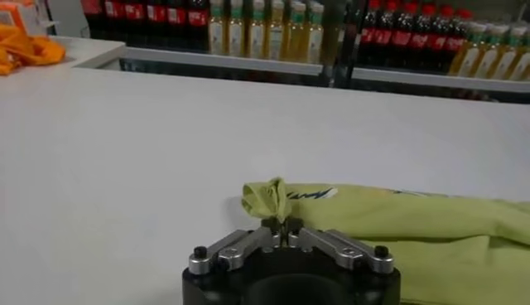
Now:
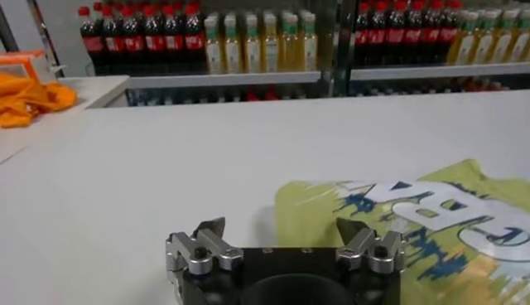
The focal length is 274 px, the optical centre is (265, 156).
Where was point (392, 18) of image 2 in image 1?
[401, 20]
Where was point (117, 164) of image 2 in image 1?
[97, 124]
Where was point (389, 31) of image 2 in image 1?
[396, 33]
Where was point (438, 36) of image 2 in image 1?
[444, 44]
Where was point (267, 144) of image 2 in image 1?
[259, 123]
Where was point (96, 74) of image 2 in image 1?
[91, 37]
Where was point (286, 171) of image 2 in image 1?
[275, 151]
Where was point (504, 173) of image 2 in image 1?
[496, 179]
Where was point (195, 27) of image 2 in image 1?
[200, 3]
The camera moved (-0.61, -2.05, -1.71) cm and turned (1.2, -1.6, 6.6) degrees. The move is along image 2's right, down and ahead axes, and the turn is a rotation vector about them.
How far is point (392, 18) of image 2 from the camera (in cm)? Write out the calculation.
Same point in image 1: (401, 20)
Lens distortion: small
Without the rotation = (401, 20) rotated by (-1.2, 1.6, -6.6) degrees = (393, 10)
Disparity in y = 10 − 18 = -8 px, too small to triangulate
Depth by eye ≈ 100.5 cm
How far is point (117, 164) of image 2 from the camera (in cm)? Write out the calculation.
Same point in image 1: (97, 124)
Lens distortion: small
Without the rotation = (97, 124) rotated by (-1.2, 1.6, -6.6) degrees = (105, 149)
Disparity in y = 149 − 164 = -15 px
Pixels from centre = 149 − 156 = -7 px
Depth = (focal length × move down − pixels from centre × move ahead) / disparity = (274 × (-2.05) − (-7) × (-1.71)) / (-15) = (-561.7 − 11.97) / (-15) = -573.67 / (-15) = 38.2 cm
